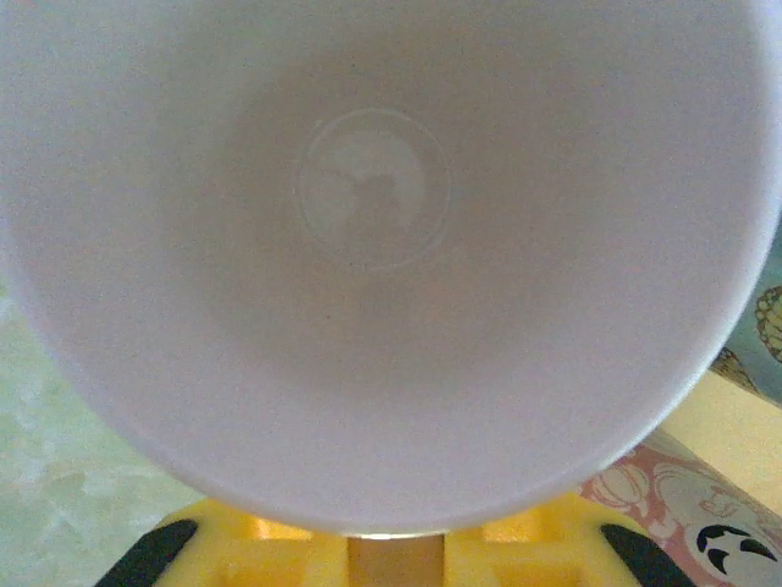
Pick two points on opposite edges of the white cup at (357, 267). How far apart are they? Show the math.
Actual size ≈ 8.2 cm
Edges: (10, 267), (760, 267)
Apparent size = 760 - 10 = 750 px
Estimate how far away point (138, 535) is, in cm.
17.8
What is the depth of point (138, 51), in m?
0.07
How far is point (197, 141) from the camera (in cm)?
8.2
